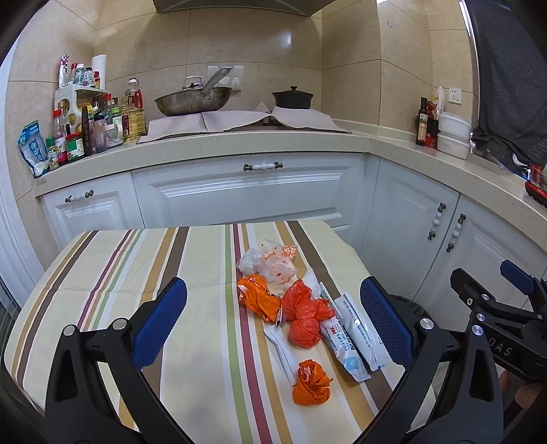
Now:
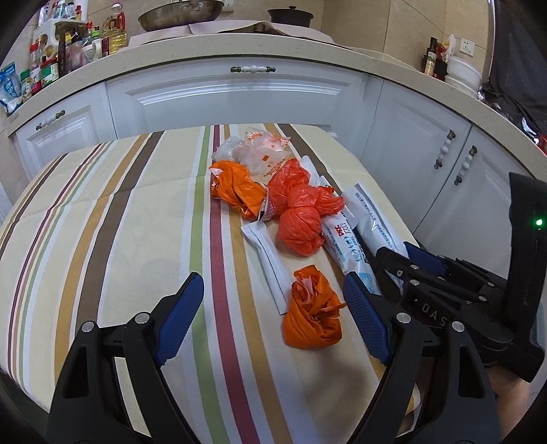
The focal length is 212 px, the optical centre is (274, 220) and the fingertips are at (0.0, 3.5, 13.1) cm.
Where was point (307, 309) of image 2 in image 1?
[307, 384]
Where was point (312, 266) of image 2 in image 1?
[310, 360]
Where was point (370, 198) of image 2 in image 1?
[352, 305]
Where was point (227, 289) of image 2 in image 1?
[256, 371]
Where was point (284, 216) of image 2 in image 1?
[293, 324]
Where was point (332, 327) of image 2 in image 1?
[323, 393]
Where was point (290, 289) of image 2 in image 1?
[297, 372]
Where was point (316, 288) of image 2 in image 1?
[313, 372]
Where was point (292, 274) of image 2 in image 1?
[298, 363]
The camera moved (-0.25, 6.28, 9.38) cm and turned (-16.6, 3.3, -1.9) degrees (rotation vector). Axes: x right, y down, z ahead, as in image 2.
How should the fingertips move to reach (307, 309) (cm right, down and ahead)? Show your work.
Match in image 1: (307, 384)
Lens distortion: too large to triangulate
Depth by eye ~ 13.2 cm
Right of the camera ~ 2.2 cm
Down from the camera ~ 6.0 cm
Offset = (right, down, depth) - fingertips = (2.2, 6.0, 13.2) - (0.0, 3.5, 13.1) = (2.2, 2.5, 0.1) cm
Would the fingertips close on that exact spot? no
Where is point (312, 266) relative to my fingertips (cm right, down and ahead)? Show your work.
Match in image 1: (310, 360)
Lens distortion: too large to triangulate
Depth by eye ~ 14.4 cm
Right of the camera = (x - centre x) * depth / focal length = (312 - 274) * 14.4 / 212 = 2.6 cm
Down from the camera = (y - centre y) * depth / focal length = (266 - 220) * 14.4 / 212 = 3.1 cm
Offset = (right, down, depth) - fingertips = (2.6, 3.1, 14.4) - (0.0, 3.5, 13.1) = (2.6, -0.4, 1.3) cm
Would the fingertips close on that exact spot? maybe
